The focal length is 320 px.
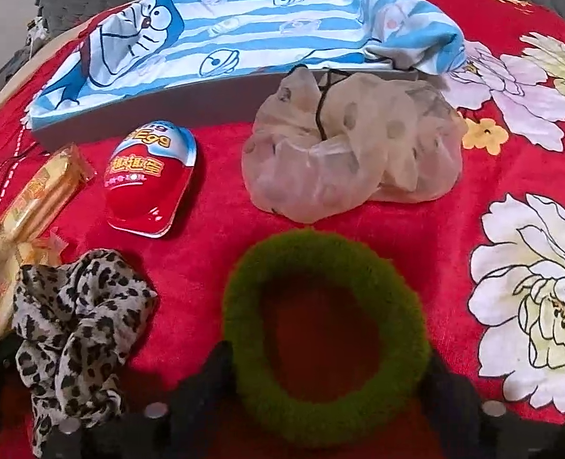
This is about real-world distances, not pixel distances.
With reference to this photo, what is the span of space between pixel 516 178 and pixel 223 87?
17.1cm

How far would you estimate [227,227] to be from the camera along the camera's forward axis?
0.147m

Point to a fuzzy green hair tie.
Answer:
(329,337)

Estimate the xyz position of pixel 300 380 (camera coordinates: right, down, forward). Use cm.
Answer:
(0.5, 5.4, 10.5)

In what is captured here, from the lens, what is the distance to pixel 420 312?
3.79 inches

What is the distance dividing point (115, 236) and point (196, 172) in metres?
0.057

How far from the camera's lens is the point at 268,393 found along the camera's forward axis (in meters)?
0.094

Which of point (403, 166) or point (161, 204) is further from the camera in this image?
point (161, 204)

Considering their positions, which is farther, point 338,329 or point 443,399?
point 338,329

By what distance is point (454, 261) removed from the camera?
4.63 inches

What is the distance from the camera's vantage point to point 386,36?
0.596ft

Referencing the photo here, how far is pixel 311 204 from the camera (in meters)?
0.120

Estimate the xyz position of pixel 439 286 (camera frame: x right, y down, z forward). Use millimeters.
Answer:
(62, 22, 114)

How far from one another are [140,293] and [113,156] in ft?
0.241

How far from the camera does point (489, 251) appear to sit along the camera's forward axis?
11.6cm

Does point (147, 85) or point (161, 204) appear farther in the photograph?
point (147, 85)

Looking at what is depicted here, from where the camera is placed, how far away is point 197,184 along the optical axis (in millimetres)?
167

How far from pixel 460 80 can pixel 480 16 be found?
189mm
